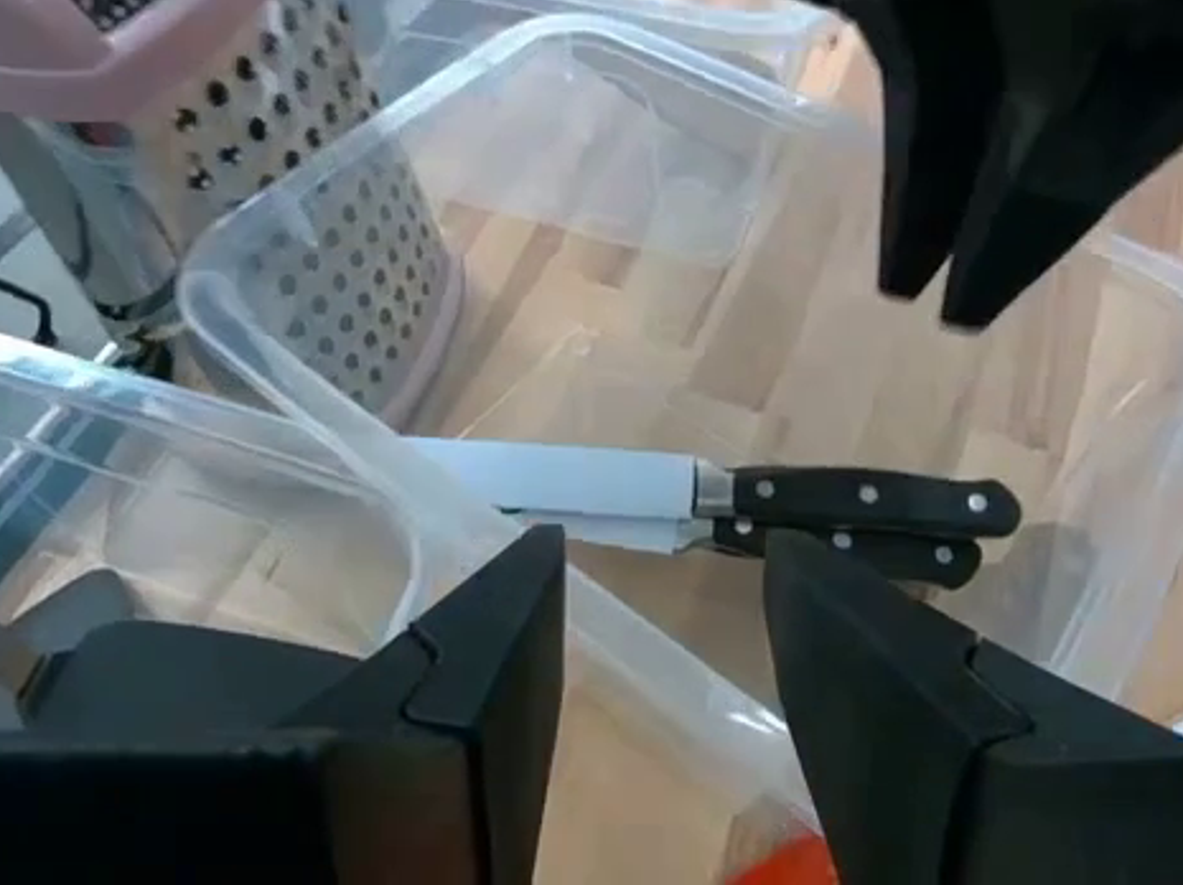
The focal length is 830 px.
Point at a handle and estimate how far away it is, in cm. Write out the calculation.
Location: (856, 499)
Opposite edges: (732, 489), (1019, 512)
Span in the image = sqrt((1019 - 732)^2 + (512 - 489)^2) = 288 px
Physical span: about 10.2 cm
Distance = focal length * physical span / span in the image = 830 * 10.2 / 288 = 29.4 cm
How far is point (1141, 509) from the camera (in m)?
0.20
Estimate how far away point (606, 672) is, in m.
0.18
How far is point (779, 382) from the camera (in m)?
0.40
